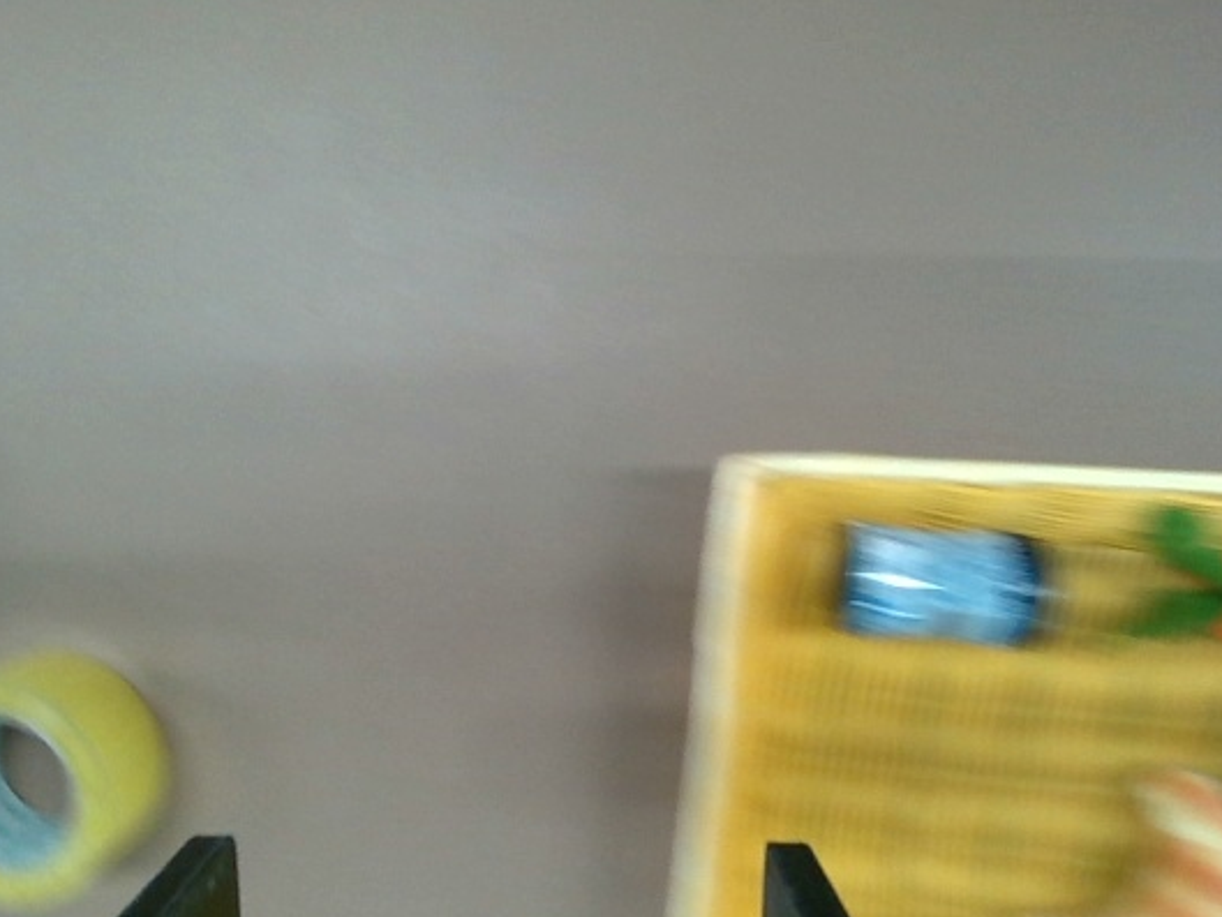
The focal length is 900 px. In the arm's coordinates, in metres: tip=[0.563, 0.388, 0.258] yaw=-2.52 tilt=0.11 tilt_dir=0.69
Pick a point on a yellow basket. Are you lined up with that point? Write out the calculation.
Yellow basket: at (950, 774)
Spot straight below the gripper: (600, 595)
Error right in the image ≈ 0.163 m
Error up in the image ≈ -0.083 m
Image right, in the arm's axes = (cos(yaw), sin(yaw)) = (cos(-2.52), sin(-2.52)) = (-0.813, -0.582)
Image up, in the arm's axes = (-sin(yaw), cos(yaw)) = (0.582, -0.813)
Move = error right × image right + error up × image up = 0.163 × (-0.813, -0.582) + (-0.083) × (0.582, -0.813) = (-0.181, -0.027) m
New position = tip + move = (0.563, 0.388) + (-0.181, -0.027) = (0.382, 0.361) m
Distance to move = √((-0.181)² + (-0.027)²) = 0.183 m
Lined up (within 0.02 m)? 0.183 ≥ 0.02, so no
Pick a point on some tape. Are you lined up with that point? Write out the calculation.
Tape: at (1, 851)
Spot straight below the gripper: (600, 595)
Error right in the image ≈ -0.290 m
Error up in the image ≈ -0.123 m
Image right, in the arm's axes = (cos(yaw), sin(yaw)) = (cos(-2.52), sin(-2.52)) = (-0.813, -0.582)
Image up, in the arm's axes = (-sin(yaw), cos(yaw)) = (0.582, -0.813)
Move = error right × image right + error up × image up = -0.290 × (-0.813, -0.582) + (-0.123) × (0.582, -0.813) = (0.164, 0.269) m
New position = tip + move = (0.563, 0.388) + (0.164, 0.269) = (0.727, 0.657) m
Distance to move = √(0.164² + 0.269²) = 0.315 m
Lined up (within 0.02 m)? 0.315 ≥ 0.02, so no
